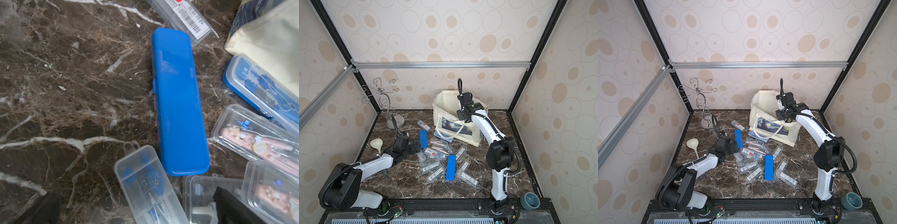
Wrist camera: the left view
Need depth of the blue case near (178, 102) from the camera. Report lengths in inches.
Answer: About 6.6 in.
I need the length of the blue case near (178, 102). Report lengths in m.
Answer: About 0.158 m, I think.
